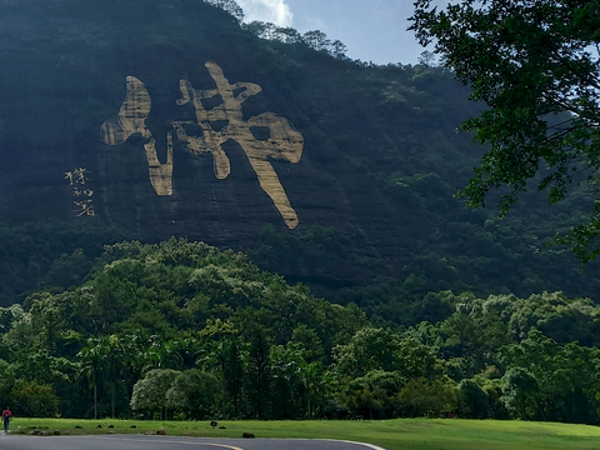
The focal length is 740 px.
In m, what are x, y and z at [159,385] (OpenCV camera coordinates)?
(-11.45, 12.77, 60.14)

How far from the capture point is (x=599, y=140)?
14.8 meters

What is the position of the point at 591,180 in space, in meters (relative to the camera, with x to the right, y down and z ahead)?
(6.14, -1.02, 16.63)

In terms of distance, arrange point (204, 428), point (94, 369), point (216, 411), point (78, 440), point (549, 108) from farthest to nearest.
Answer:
point (94, 369) > point (216, 411) > point (204, 428) > point (78, 440) > point (549, 108)

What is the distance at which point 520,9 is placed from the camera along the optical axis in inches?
622

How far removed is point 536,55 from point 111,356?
210 feet

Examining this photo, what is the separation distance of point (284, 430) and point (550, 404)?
2153 inches

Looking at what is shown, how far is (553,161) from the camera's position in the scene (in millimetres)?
15235

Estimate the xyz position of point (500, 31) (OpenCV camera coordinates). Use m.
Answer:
(3.88, -3.80, 14.67)

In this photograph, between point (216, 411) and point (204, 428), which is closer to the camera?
point (204, 428)

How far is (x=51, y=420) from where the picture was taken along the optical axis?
57339mm

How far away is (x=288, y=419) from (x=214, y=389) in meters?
6.21

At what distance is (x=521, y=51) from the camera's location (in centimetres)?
1525

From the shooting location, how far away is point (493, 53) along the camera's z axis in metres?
15.0

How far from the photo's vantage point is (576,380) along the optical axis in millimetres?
85439

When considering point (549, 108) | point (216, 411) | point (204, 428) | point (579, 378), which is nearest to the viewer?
point (549, 108)

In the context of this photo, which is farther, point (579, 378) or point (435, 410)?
point (579, 378)

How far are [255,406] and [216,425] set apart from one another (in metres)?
16.7

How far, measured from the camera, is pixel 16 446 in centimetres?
2793

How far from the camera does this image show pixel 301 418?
63323 millimetres

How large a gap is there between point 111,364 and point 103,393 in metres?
3.77

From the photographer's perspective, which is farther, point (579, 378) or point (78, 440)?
point (579, 378)

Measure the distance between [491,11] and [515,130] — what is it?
9.08 feet
